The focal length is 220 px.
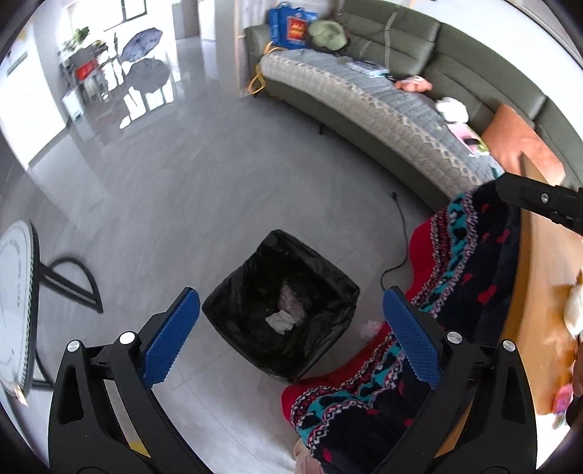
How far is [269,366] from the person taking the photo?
510mm

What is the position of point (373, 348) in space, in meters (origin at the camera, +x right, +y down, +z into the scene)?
(0.235, 0.337, 0.564)

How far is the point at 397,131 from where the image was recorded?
2.571 ft

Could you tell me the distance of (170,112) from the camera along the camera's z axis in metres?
1.417

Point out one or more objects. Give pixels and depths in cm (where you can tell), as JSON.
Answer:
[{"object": "green sofa", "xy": [383, 95], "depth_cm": 83.3}, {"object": "wooden table", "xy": [543, 292]}, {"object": "black bag", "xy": [321, 281], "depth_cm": 64.6}, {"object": "pink plastic bag", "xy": [292, 295], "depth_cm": 75.9}, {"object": "white cloth", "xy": [280, 321], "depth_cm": 71.5}]

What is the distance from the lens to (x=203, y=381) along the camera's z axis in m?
0.614

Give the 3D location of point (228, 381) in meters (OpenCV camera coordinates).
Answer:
(-0.220, 0.509, 0.627)

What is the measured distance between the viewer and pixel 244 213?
0.969 metres

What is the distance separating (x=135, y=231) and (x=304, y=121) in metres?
1.186

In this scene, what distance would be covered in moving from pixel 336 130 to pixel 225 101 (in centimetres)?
96.1

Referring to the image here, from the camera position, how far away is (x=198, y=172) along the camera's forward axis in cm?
107.7

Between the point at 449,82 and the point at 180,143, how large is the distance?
166.8 cm

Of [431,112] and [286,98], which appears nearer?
[431,112]

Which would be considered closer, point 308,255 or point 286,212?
point 308,255

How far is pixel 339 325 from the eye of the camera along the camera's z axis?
559 millimetres

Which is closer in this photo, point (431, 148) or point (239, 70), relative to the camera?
point (431, 148)

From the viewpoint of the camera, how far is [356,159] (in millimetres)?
1195

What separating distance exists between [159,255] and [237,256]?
350mm
